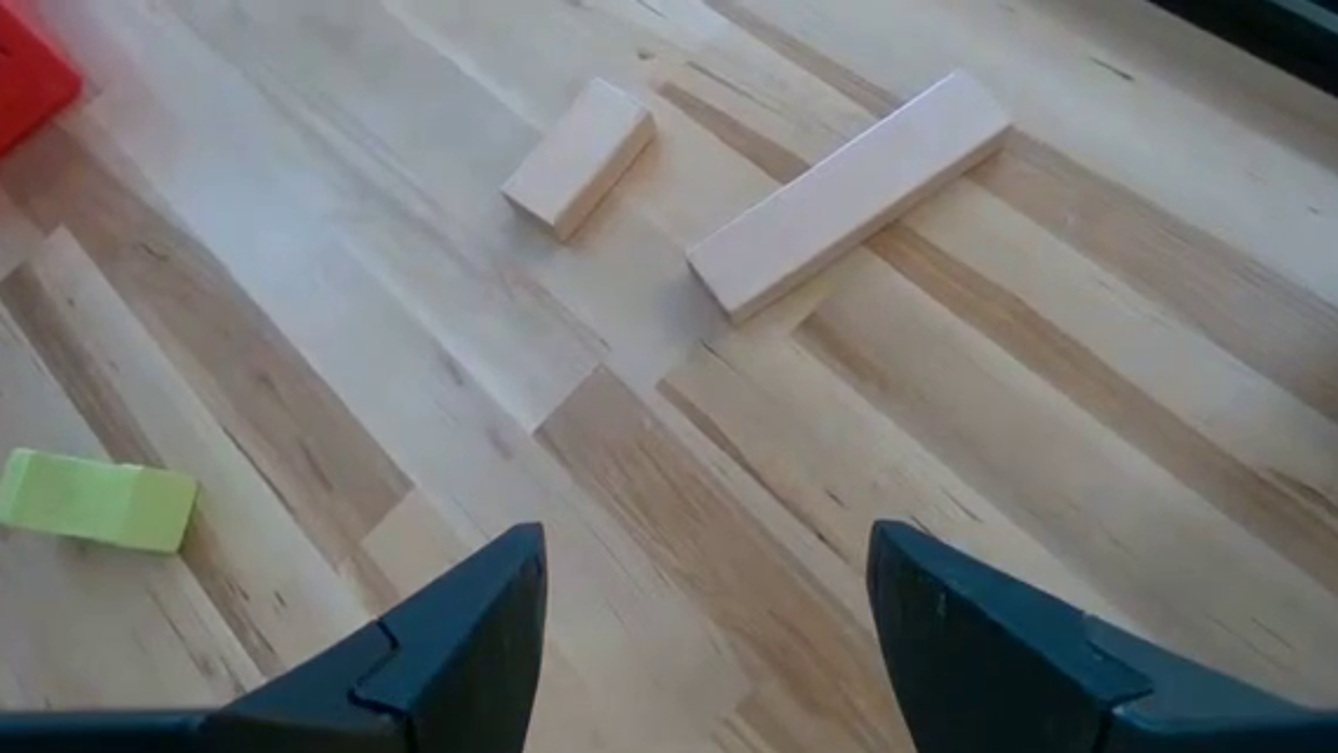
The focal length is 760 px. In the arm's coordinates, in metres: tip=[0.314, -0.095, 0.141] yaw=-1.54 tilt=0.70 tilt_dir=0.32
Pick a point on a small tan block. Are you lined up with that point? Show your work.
Small tan block: pixel (578, 160)
Where the gripper would land if it went straight down: (781, 614)
Offset right in the picture ≈ -0.068 m
Offset up in the picture ≈ 0.169 m
Picture right, in the arm's axes = (cos(yaw), sin(yaw)) = (cos(-1.54), sin(-1.54)) = (0.031, -1.000)
Picture up, in the arm's axes = (-sin(yaw), cos(yaw)) = (1.000, 0.031)
Move = offset right × picture right + offset up × picture up = -0.068 × (0.031, -1.000) + 0.169 × (1.000, 0.031) = (0.167, 0.073) m
Target = tip + move = (0.314, -0.095) + (0.167, 0.073) = (0.481, -0.022) m
Distance to move = √(0.167² + 0.073²) = 0.182 m
Lined up (within 0.02 m)? 0.182 ≥ 0.02, so no
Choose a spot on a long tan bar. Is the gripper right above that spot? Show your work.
Long tan bar: pixel (846, 193)
Where the gripper would land if it went straight down: (781, 614)
Offset right in the picture ≈ 0.030 m
Offset up in the picture ≈ 0.143 m
Picture right, in the arm's axes = (cos(yaw), sin(yaw)) = (cos(-1.54), sin(-1.54)) = (0.031, -1.000)
Picture up, in the arm's axes = (-sin(yaw), cos(yaw)) = (1.000, 0.031)
Move = offset right × picture right + offset up × picture up = 0.030 × (0.031, -1.000) + 0.143 × (1.000, 0.031) = (0.144, -0.026) m
Target = tip + move = (0.314, -0.095) + (0.144, -0.026) = (0.458, -0.121) m
Distance to move = √(0.144² + (-0.026)²) = 0.146 m
Lined up (within 0.02 m)? 0.146 ≥ 0.02, so no
